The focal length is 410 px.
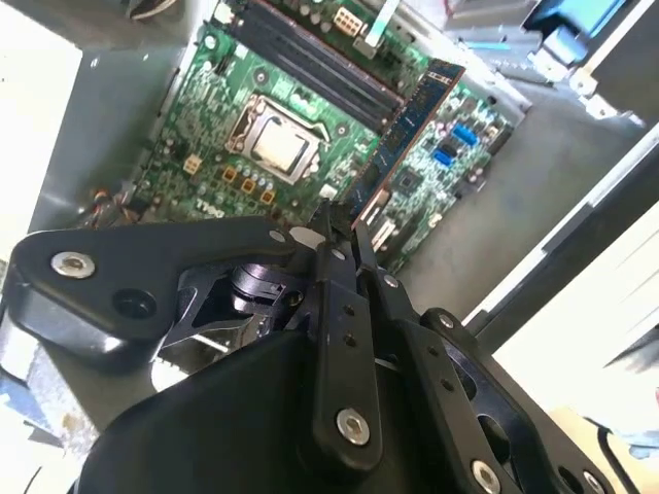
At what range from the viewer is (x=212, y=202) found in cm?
36.4

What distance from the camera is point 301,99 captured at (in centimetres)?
31.9

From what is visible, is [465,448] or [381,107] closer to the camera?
[465,448]

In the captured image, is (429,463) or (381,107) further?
(381,107)

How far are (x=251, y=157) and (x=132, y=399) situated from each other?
0.29m

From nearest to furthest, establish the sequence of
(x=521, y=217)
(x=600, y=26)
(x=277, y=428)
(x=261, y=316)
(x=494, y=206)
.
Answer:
1. (x=277, y=428)
2. (x=261, y=316)
3. (x=600, y=26)
4. (x=521, y=217)
5. (x=494, y=206)

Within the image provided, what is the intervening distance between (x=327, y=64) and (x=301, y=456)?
0.968 feet

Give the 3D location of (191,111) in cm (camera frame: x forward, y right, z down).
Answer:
(32.8, -11.1, -10.9)

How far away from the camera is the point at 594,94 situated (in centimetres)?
18.8

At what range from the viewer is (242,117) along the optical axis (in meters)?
0.33

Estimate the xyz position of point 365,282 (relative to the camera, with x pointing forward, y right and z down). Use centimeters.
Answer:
(12.9, 1.2, 1.1)

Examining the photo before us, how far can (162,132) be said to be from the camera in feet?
1.10

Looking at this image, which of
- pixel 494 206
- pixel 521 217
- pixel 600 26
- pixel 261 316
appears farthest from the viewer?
pixel 494 206

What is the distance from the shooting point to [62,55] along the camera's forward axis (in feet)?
0.59

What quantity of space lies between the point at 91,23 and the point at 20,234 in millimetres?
122

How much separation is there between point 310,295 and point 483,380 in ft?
0.15

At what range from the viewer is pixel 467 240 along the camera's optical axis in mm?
322

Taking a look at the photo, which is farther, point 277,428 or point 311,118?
point 311,118

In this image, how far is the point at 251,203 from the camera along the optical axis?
36.4 centimetres

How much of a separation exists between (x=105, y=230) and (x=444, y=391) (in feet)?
0.24

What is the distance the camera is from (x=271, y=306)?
0.361 feet

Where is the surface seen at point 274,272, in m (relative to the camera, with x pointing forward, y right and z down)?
(0.108, -0.014, 0.007)

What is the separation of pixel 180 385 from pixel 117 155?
0.28 m
